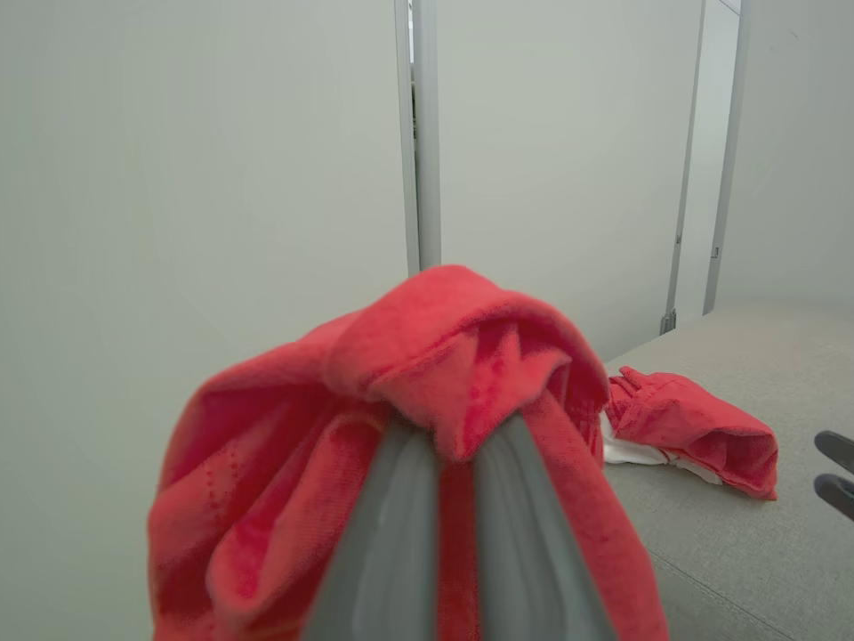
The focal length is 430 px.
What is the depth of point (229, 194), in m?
0.543
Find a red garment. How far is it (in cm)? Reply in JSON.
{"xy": [669, 417], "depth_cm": 46.8}
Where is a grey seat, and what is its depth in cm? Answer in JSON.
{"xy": [772, 571], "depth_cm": 37.6}
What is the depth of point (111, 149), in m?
0.454
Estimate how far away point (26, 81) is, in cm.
39.6
